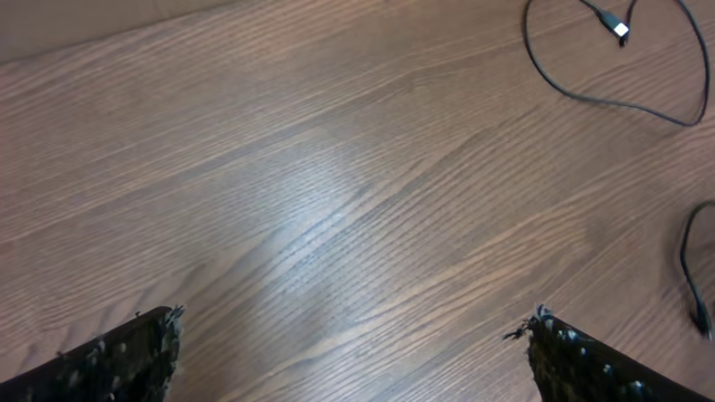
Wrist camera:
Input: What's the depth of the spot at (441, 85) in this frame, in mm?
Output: approx. 447 mm
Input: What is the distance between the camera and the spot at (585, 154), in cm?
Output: approx. 47.4 cm
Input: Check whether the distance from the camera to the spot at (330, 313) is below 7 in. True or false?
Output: false
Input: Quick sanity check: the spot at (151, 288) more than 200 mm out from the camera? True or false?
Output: true
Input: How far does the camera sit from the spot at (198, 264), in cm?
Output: approx. 34.6 cm
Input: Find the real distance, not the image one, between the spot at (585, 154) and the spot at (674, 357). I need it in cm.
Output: approx. 27.0 cm
